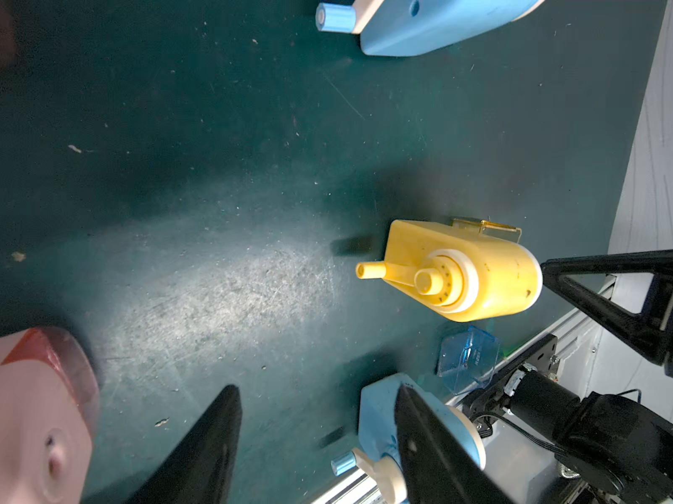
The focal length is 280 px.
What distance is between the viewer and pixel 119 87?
0.12 metres

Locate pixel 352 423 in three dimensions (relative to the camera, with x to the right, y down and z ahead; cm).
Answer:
(1.5, 16.2, 28.9)

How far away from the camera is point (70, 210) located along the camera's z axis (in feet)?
0.41

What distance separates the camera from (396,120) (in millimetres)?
204

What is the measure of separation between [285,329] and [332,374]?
71mm

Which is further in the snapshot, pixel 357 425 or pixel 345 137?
pixel 357 425

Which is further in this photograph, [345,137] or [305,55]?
[345,137]

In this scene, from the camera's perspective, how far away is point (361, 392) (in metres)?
0.27

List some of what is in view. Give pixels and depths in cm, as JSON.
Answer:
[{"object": "sharpener", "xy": [487, 280], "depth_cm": 17.0}]

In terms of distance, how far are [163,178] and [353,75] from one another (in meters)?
0.13

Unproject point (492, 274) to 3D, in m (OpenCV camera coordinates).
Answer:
(0.091, 0.012, 0.172)

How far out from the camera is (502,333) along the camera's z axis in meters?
0.40

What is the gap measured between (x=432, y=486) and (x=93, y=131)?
0.18 meters

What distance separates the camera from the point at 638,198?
48.3 cm

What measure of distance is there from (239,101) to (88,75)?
65mm

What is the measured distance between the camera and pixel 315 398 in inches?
9.85

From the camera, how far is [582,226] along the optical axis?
1.400ft
